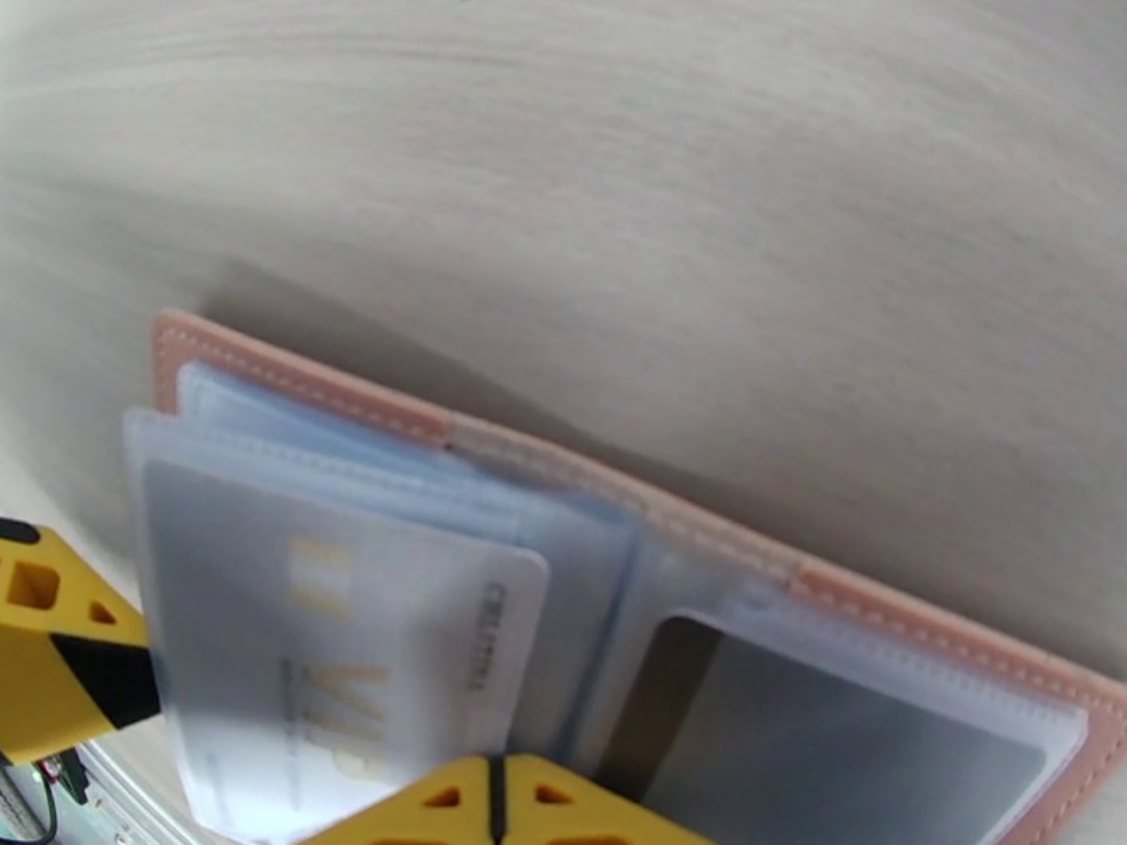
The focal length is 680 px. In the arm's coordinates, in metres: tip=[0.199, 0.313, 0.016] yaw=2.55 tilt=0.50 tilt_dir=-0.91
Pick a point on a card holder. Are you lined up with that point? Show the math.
Card holder: at (898, 608)
Spot straight below the gripper: (542, 764)
Error right in the picture ≈ 0.043 m
Error up in the picture ≈ 0.040 m
Picture right, in the arm's axes = (cos(yaw), sin(yaw)) = (cos(2.55), sin(2.55)) = (-0.830, 0.558)
Picture up, in the arm's axes = (-sin(yaw), cos(yaw)) = (-0.558, -0.830)
Move = error right × picture right + error up × picture up = 0.043 × (-0.830, 0.558) + 0.040 × (-0.558, -0.830) = (-0.058, -0.009) m
Goal = tip + move = (0.199, 0.313) + (-0.058, -0.009) = (0.141, 0.304) m
Distance to move = √((-0.058)² + (-0.009)²) = 0.059 m
Lined up (within 0.02 m)? 0.059 ≥ 0.02, so no
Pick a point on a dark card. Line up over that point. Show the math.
Dark card: at (670, 682)
Spot straight below the gripper: (542, 764)
Error right in the picture ≈ 0.019 m
Error up in the picture ≈ 0.026 m
Picture right, in the arm's axes = (cos(yaw), sin(yaw)) = (cos(2.55), sin(2.55)) = (-0.830, 0.558)
Picture up, in the arm's axes = (-sin(yaw), cos(yaw)) = (-0.558, -0.830)
Move = error right × picture right + error up × picture up = 0.019 × (-0.830, 0.558) + 0.026 × (-0.558, -0.830) = (-0.030, -0.011) m
Goal = tip + move = (0.199, 0.313) + (-0.030, -0.011) = (0.169, 0.302) m
Distance to move = √((-0.030)² + (-0.011)²) = 0.032 m
Lined up already (within 0.02 m)? 0.032 ≥ 0.02, so no
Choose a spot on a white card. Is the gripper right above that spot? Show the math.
White card: at (337, 648)
Spot straight below the gripper: (542, 764)
Error right in the picture ≈ -0.023 m
Error up in the picture ≈ 0.025 m
Picture right, in the arm's axes = (cos(yaw), sin(yaw)) = (cos(2.55), sin(2.55)) = (-0.830, 0.558)
Picture up, in the arm's axes = (-sin(yaw), cos(yaw)) = (-0.558, -0.830)
Move = error right × picture right + error up × picture up = -0.023 × (-0.830, 0.558) + 0.025 × (-0.558, -0.830) = (0.005, -0.034) m
Goal = tip + move = (0.199, 0.313) + (0.005, -0.034) = (0.204, 0.279) m
Distance to move = √(0.005² + (-0.034)²) = 0.034 m
Lined up (within 0.02 m)? 0.034 ≥ 0.02, so no
